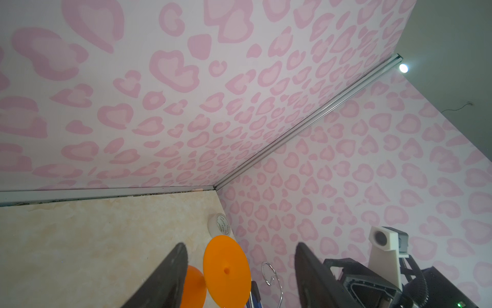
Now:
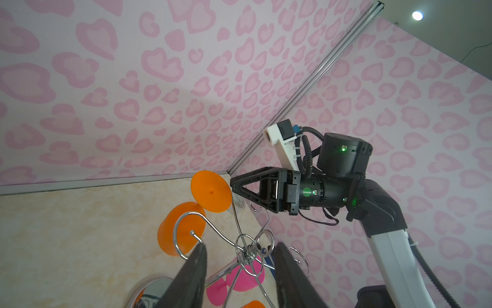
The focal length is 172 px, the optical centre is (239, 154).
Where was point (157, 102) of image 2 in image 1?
[157, 111]
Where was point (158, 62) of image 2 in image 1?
[171, 67]
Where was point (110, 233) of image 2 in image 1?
[62, 273]
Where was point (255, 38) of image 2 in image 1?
[283, 62]
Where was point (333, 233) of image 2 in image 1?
hidden
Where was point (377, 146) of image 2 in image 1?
[374, 195]
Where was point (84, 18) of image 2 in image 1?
out of view
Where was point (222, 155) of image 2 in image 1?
[213, 171]
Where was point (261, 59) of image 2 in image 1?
[282, 84]
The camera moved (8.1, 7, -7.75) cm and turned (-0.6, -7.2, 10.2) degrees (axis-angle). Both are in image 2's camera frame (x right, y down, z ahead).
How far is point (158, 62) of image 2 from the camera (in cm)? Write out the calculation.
In image 1: (171, 67)
Lens distortion: small, but non-square pixels can throw off triangulation
Estimated depth ≈ 39.3 cm
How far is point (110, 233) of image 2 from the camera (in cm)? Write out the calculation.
In image 1: (62, 273)
Lens distortion: small, but non-square pixels can throw off triangulation
Estimated depth ≈ 44.2 cm
